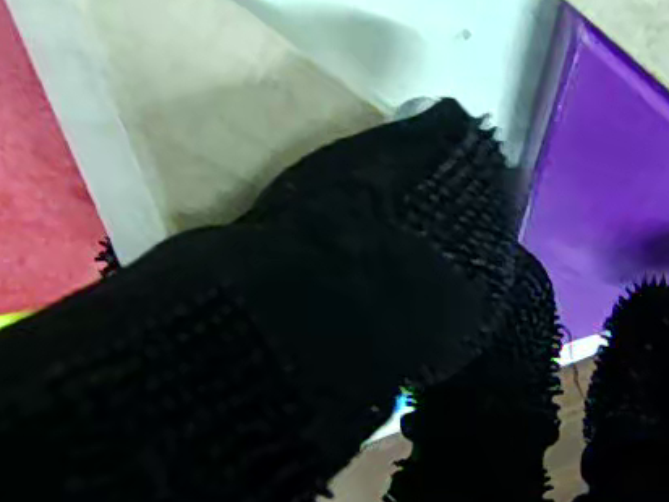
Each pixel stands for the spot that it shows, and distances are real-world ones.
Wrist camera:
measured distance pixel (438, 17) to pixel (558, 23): 1.4 centimeters
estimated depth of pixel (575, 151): 11.1 centimeters
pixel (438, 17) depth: 9.1 centimeters
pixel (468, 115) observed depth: 9.6 centimeters
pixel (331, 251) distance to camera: 7.3 centimeters
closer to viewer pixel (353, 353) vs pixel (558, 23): pixel (353, 353)
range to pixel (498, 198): 8.9 centimeters
